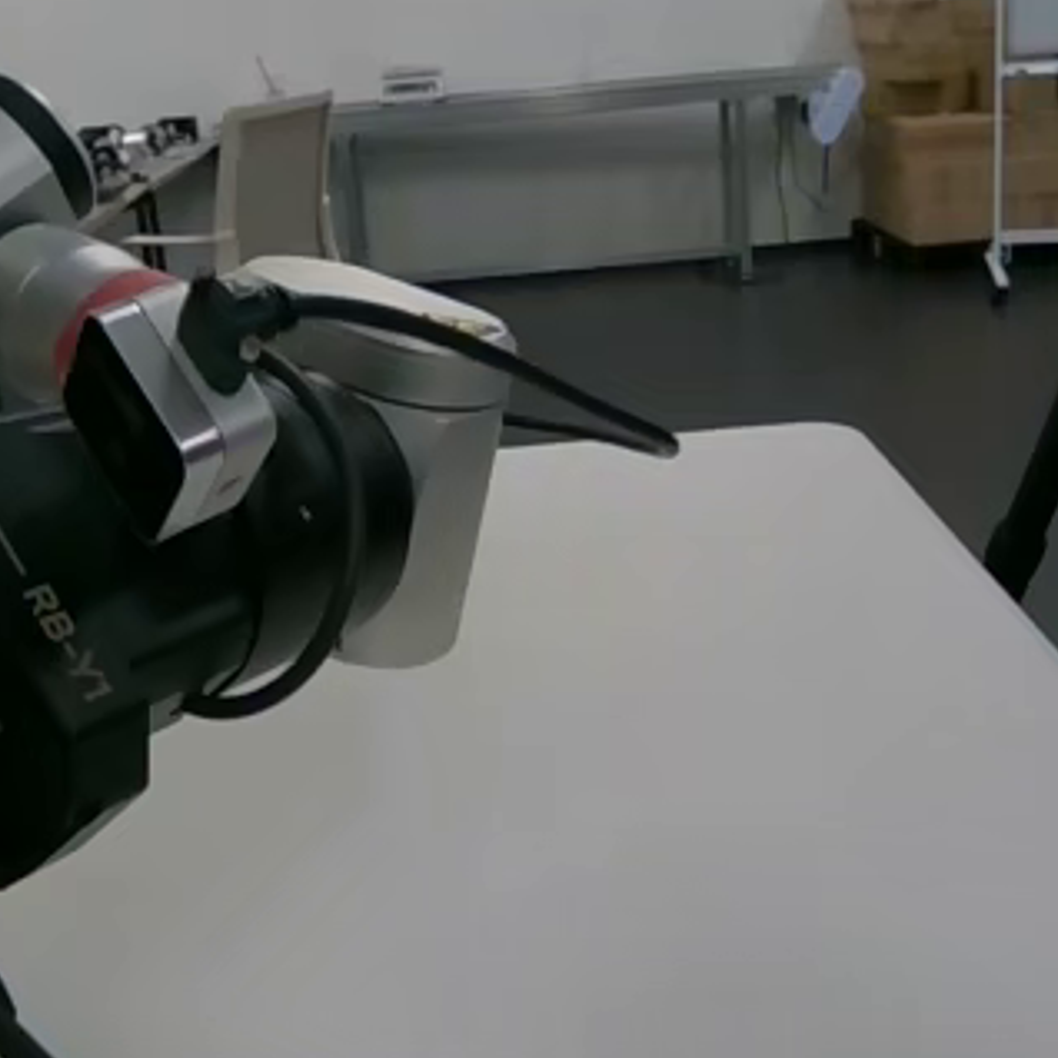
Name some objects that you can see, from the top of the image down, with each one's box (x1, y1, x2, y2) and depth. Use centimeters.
long grey table: [333, 63, 835, 283], 517.7 cm
cardboard box: [862, 67, 971, 120], 521.7 cm
beige chair: [126, 93, 339, 273], 307.0 cm

